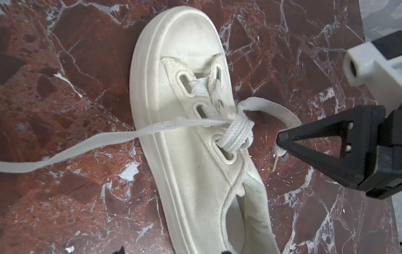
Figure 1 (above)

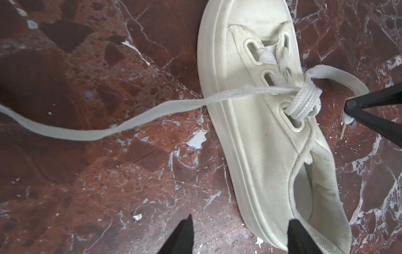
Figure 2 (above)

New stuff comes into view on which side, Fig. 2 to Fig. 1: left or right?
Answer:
right
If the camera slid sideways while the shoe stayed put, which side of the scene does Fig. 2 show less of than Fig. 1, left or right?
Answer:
right
